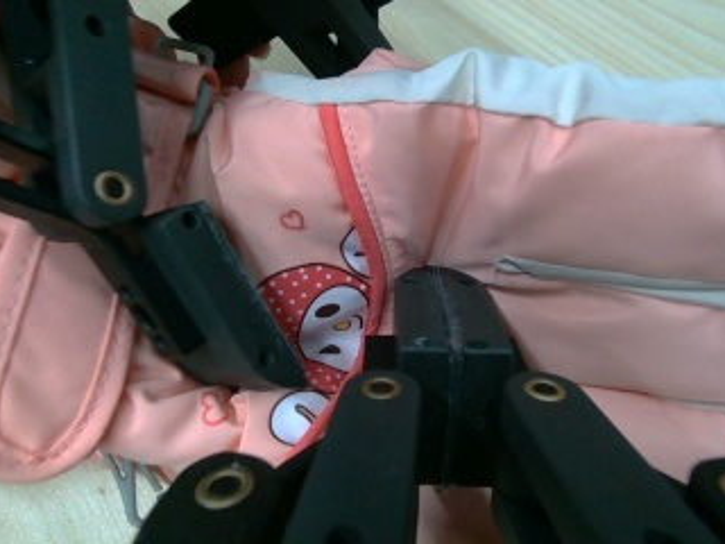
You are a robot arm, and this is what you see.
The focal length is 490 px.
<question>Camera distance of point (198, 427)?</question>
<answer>about 116 millimeters</answer>
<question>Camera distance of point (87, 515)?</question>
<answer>about 124 millimeters</answer>
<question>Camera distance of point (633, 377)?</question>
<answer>about 103 millimeters</answer>
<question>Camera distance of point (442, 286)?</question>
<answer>about 96 millimeters</answer>
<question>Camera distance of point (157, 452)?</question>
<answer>about 113 millimeters</answer>
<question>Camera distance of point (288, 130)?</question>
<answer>about 110 millimeters</answer>
